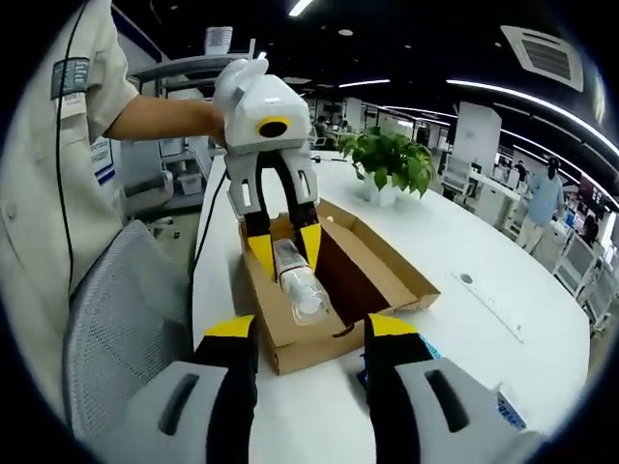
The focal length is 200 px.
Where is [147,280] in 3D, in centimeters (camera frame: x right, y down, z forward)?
(-25.9, 8.3, 24.0)

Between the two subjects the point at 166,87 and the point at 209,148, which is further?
the point at 166,87

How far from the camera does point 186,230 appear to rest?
71.81 inches

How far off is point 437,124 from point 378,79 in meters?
2.143

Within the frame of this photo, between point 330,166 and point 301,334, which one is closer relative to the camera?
point 301,334

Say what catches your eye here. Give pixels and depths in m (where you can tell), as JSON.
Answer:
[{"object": "potted plant", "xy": [389, 164], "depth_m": 0.631}, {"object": "bottle", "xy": [299, 285], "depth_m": 0.147}, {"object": "shoe box", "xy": [372, 276]}]

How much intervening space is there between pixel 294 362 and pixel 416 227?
0.582 meters

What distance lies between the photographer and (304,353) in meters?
0.198

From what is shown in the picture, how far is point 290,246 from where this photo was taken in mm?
196

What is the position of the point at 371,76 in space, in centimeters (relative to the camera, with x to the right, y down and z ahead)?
(166.0, -411.2, 421.3)

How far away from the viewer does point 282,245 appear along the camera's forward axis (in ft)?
0.658

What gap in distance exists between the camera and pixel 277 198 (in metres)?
0.737

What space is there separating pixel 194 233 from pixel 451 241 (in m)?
2.026

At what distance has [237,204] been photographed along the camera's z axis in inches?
7.13

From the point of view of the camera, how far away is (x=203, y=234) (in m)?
0.490

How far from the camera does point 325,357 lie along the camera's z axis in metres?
0.231

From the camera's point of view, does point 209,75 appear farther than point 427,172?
Yes

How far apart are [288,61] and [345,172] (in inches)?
182.17
